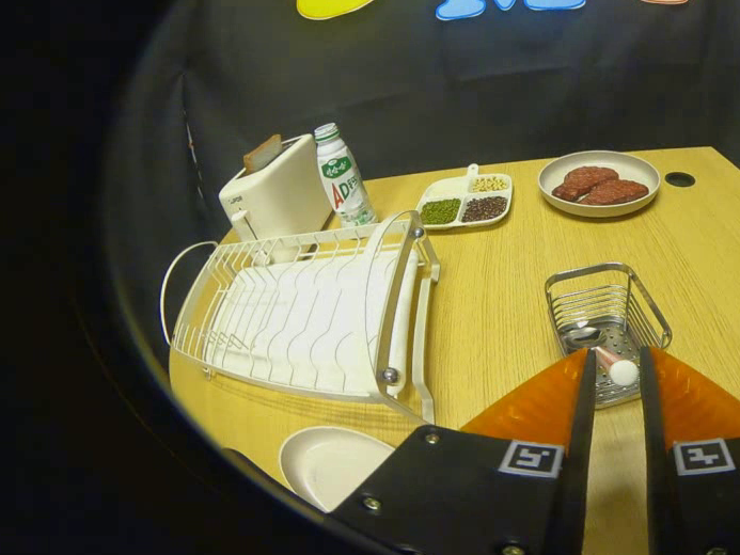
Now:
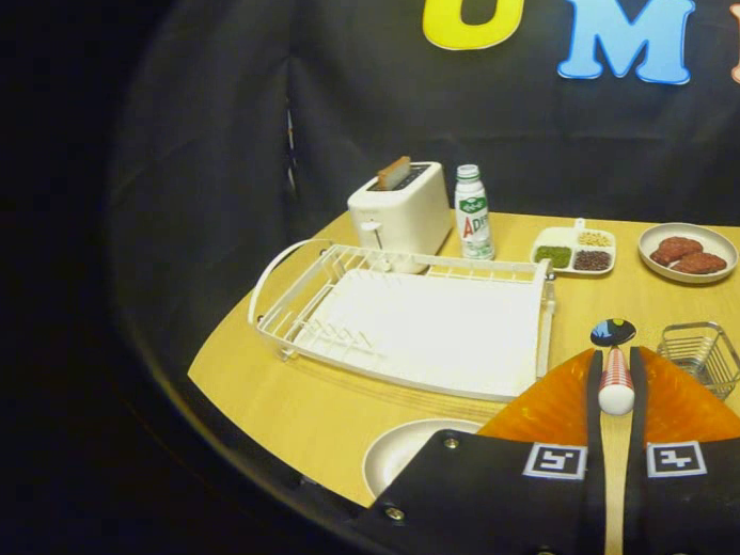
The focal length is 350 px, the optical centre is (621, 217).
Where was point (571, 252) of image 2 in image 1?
[460, 203]
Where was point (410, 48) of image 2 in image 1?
[284, 28]
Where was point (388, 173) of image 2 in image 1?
[254, 155]
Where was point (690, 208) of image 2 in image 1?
[605, 137]
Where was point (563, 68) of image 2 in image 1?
[441, 11]
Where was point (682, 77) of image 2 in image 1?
[577, 1]
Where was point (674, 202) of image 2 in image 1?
[586, 133]
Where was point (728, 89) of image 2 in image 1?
[631, 8]
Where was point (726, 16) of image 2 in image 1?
out of view
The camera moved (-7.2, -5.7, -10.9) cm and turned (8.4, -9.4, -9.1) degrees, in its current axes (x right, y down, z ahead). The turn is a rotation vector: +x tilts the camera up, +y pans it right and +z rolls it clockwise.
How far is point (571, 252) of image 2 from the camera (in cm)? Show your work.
Match in image 1: (460, 203)
Lens distortion: too large to triangulate
Depth by eye ≈ 65.7 cm
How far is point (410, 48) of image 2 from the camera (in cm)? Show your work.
Match in image 1: (284, 28)
Lens distortion: too large to triangulate
Depth by eye ≈ 71.1 cm
